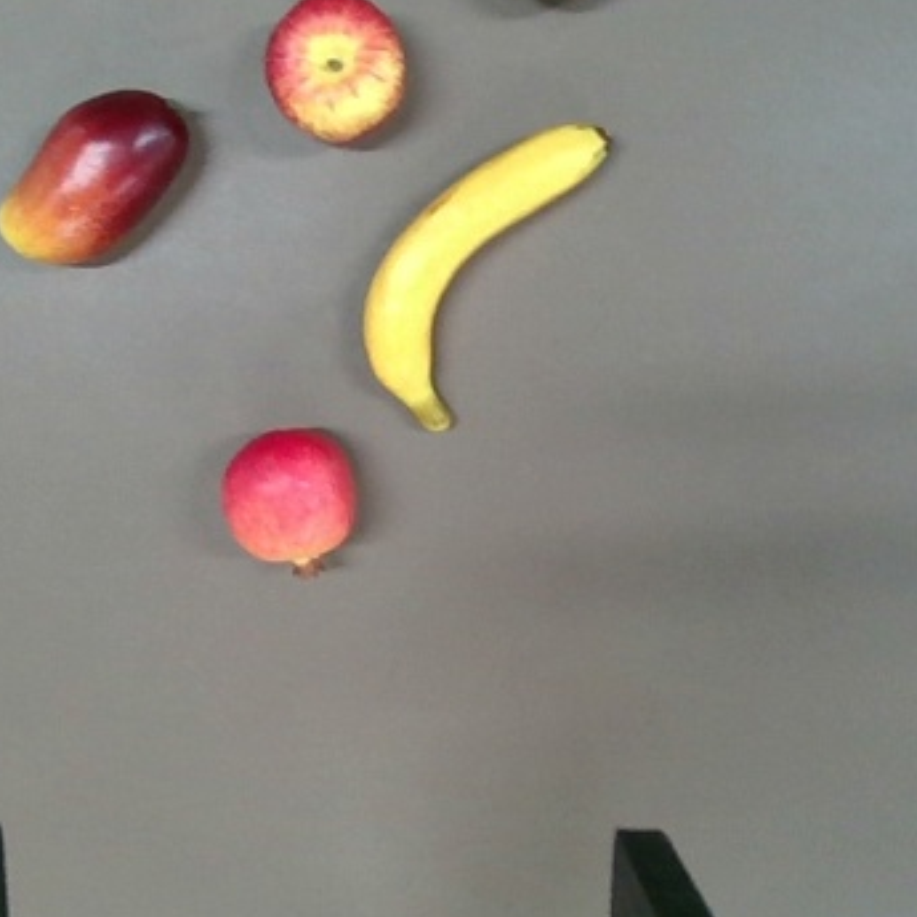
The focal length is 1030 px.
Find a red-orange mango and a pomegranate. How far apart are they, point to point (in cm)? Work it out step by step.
Red-orange mango: at (94, 176), depth ≈ 55.5 cm
Pomegranate: at (291, 498), depth ≈ 57.4 cm
Difference across the image ≈ 20.3 cm
Depth difference = 57.4 − 55.5 = 1.9 cm
Distance = √(difference across the image² + depth difference²) = √(20.3² + 1.9²) = 20.4 cm
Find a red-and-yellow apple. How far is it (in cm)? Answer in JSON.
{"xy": [336, 65], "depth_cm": 53.2}
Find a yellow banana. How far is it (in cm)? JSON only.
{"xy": [437, 243], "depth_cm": 56.9}
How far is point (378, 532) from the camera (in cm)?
64.5
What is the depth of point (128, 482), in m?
0.648
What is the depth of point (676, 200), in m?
0.593
